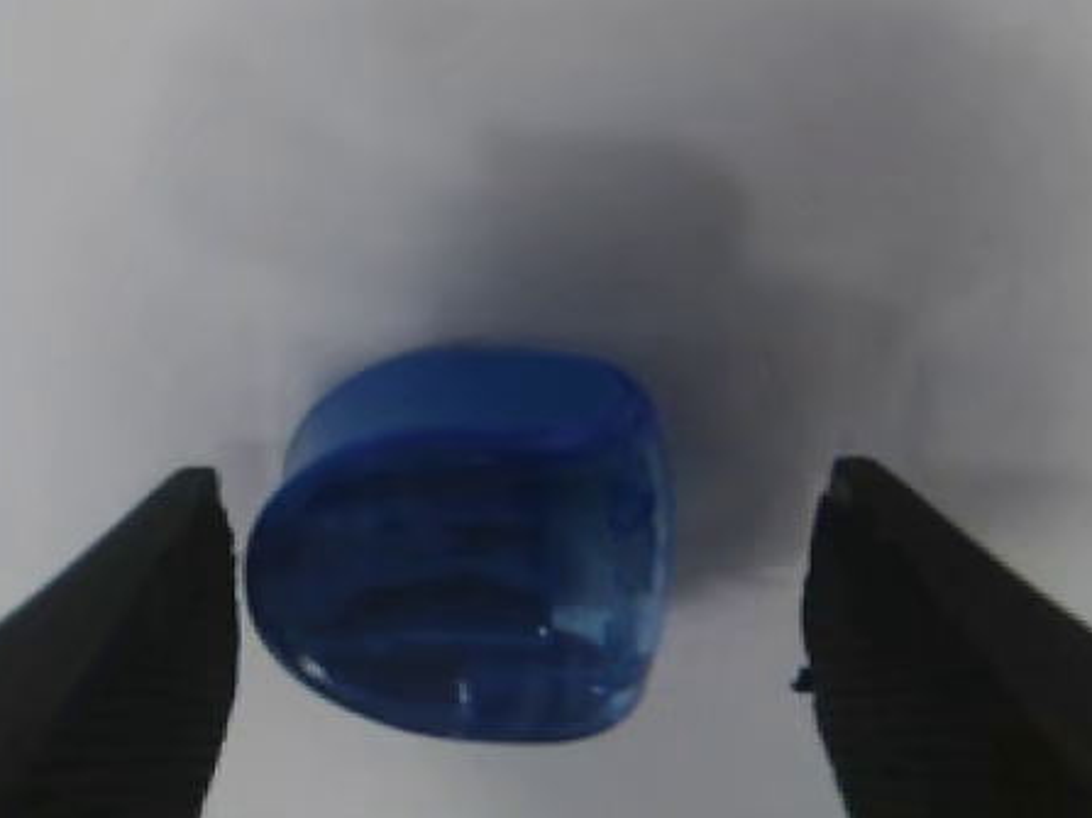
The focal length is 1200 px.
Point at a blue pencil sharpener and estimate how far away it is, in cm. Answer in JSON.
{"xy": [458, 572], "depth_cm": 11.7}
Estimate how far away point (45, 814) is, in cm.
7.6
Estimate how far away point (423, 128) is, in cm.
11.8
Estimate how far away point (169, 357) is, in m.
0.130
